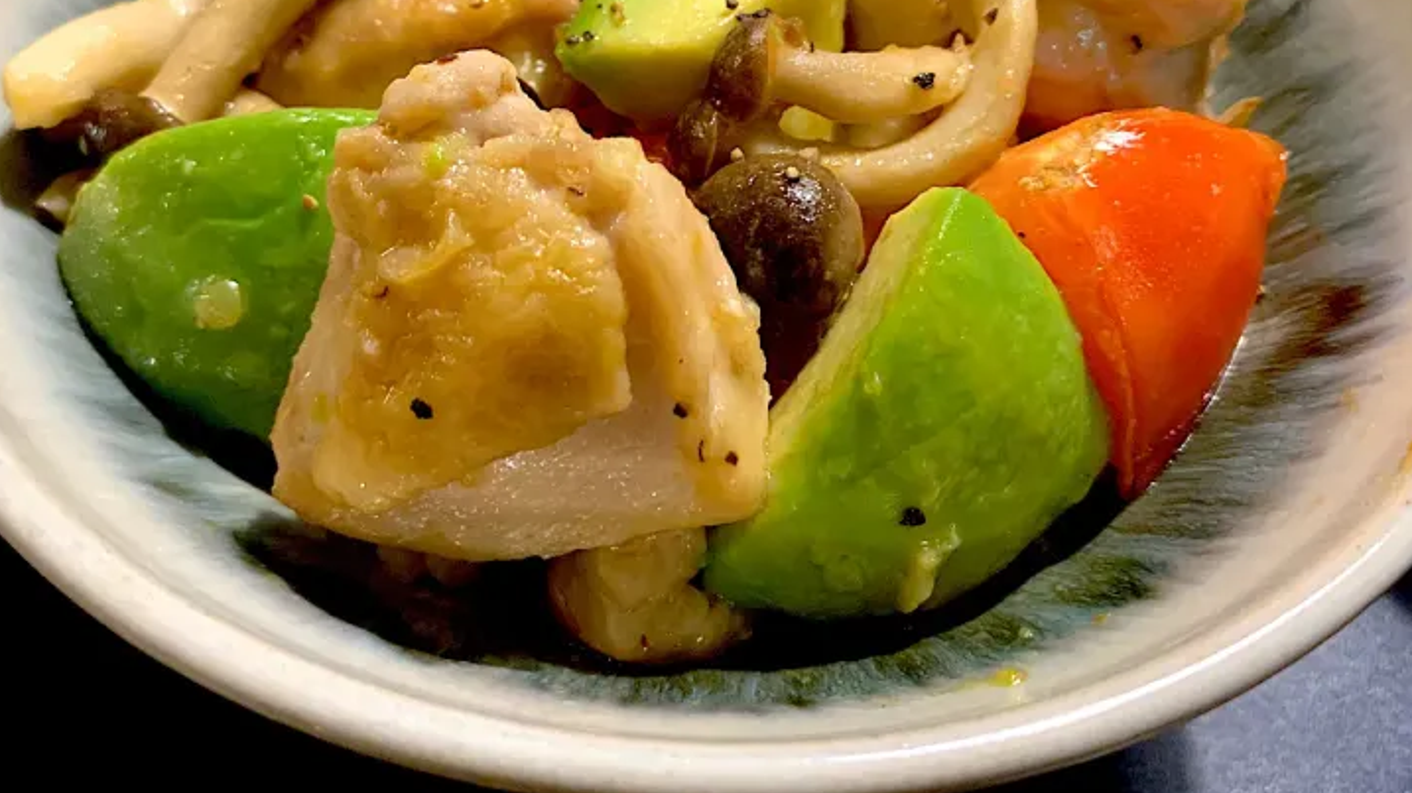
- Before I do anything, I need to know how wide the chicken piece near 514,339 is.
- about 42 mm
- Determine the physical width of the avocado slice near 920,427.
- about 26 mm
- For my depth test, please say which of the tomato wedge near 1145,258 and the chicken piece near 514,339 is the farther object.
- the tomato wedge
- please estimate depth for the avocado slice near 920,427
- about 179 mm
